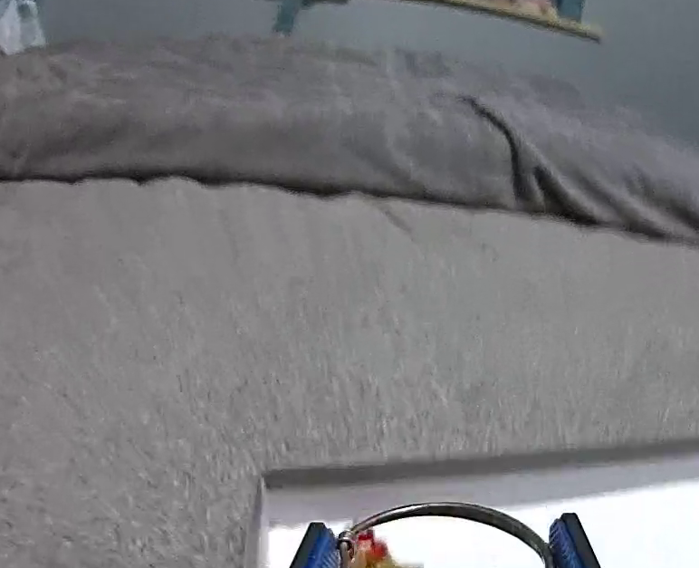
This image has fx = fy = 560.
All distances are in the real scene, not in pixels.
A straight line from pixel (255,435) to pixel (616,505) would be 8 inches long.
The distance from the camera to pixel (35,33) comes out to 63 inches.
For pixel (542,362) versus pixel (255,435), closer to the camera is pixel (255,435).
